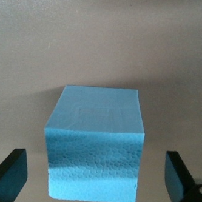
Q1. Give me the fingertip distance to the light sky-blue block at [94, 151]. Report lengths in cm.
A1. 3.1

